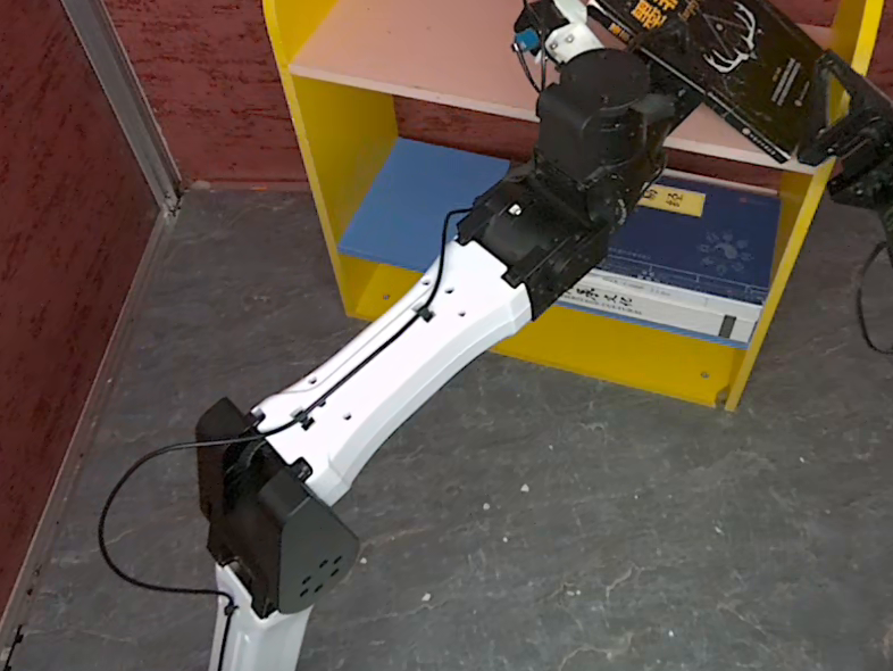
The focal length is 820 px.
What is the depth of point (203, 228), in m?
1.207
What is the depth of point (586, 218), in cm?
56.4
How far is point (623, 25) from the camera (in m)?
0.668
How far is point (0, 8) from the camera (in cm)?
89.3
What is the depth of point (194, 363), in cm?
104.4
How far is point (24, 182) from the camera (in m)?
0.933
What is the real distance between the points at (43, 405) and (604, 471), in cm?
65.9
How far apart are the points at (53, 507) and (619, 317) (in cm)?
69.9
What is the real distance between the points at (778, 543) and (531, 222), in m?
0.554
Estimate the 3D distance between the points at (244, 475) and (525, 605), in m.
0.434
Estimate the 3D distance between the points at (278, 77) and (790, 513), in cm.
72.1
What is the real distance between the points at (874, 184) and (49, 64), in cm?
93.0
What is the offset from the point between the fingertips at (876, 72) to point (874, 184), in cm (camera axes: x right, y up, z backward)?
-2.4, -8.7, 5.2
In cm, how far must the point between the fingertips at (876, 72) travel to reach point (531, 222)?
27.8
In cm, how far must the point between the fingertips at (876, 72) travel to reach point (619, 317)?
40.9
